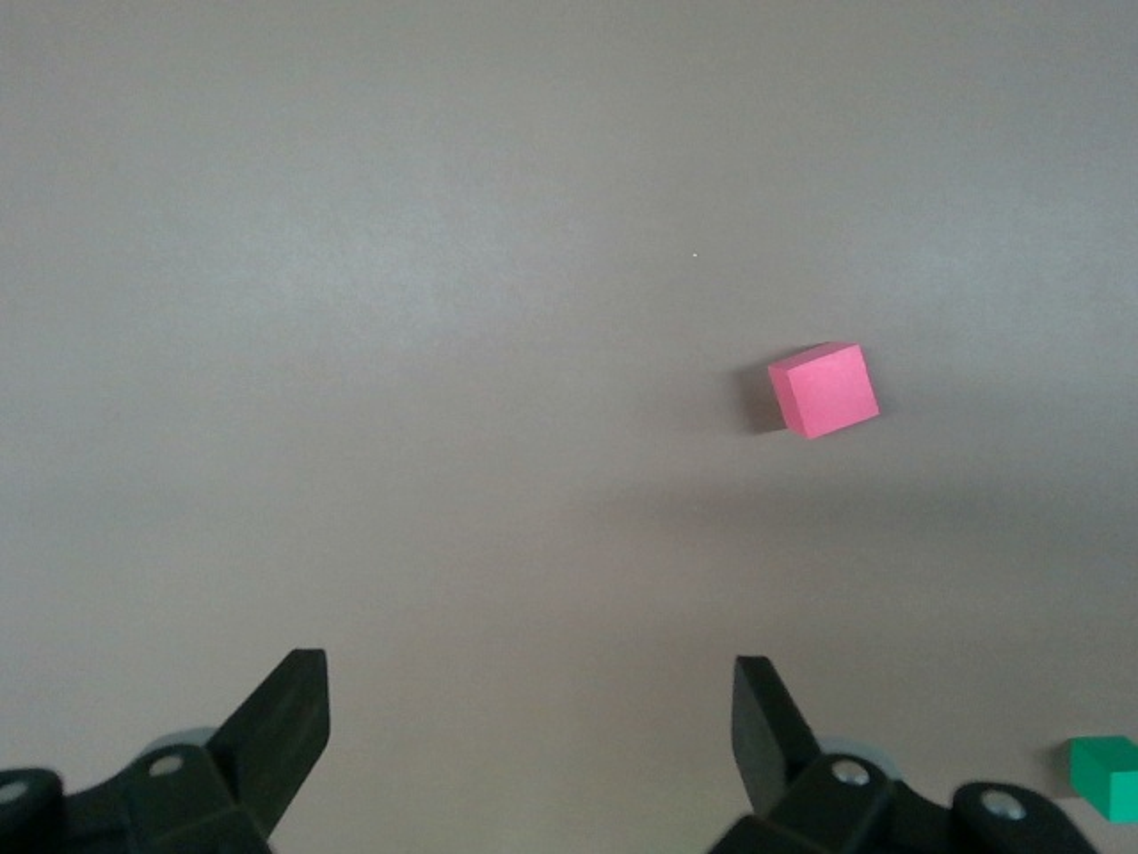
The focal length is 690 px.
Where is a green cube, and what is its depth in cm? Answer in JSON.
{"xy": [1106, 776], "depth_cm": 60.7}
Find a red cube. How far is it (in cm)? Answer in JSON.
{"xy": [822, 390], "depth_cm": 54.3}
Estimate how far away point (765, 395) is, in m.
0.605
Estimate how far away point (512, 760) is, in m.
0.670
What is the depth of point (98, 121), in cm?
58.6
